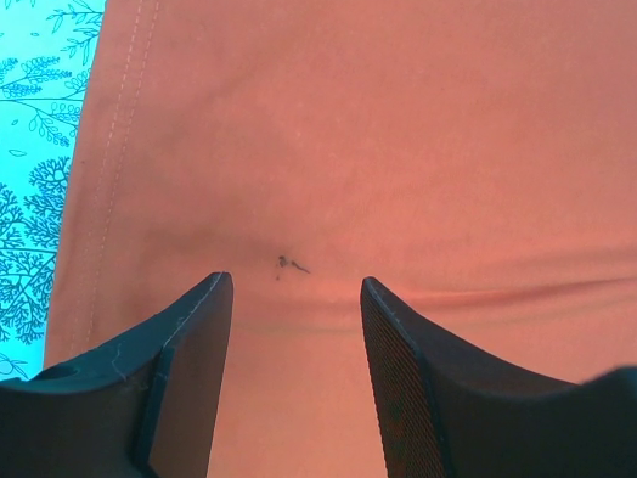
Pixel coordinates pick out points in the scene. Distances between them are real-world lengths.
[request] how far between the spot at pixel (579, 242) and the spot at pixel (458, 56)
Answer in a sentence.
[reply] From the spot at pixel (579, 242) to the spot at pixel (458, 56) it is 10.5 cm.
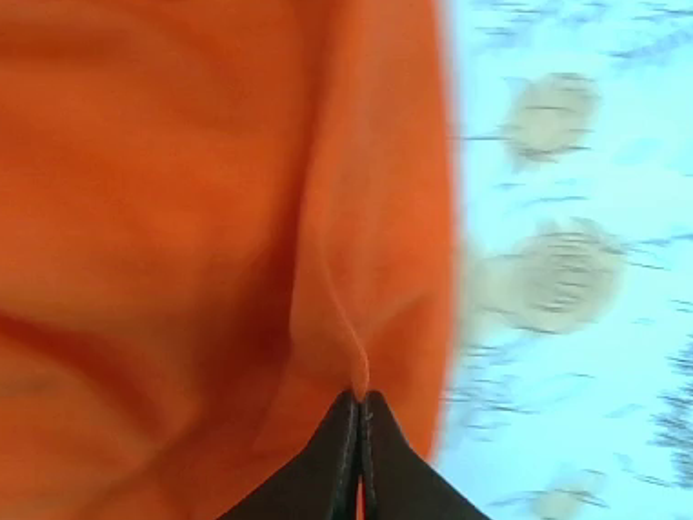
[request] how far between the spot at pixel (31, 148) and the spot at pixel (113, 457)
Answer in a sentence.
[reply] From the spot at pixel (31, 148) to the spot at pixel (113, 457) it is 7.2 cm.
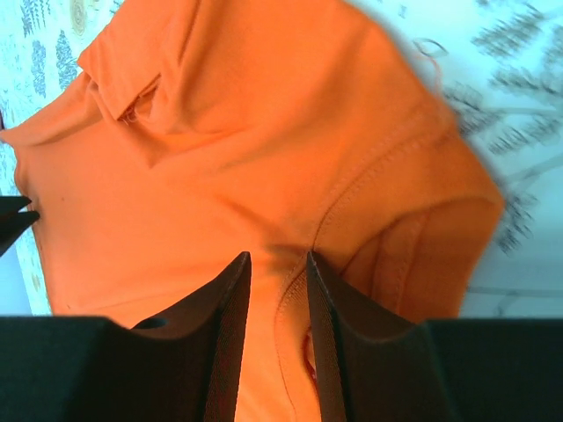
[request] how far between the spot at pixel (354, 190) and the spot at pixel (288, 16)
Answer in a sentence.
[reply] From the spot at pixel (354, 190) to the spot at pixel (288, 16) it is 7.0 cm.
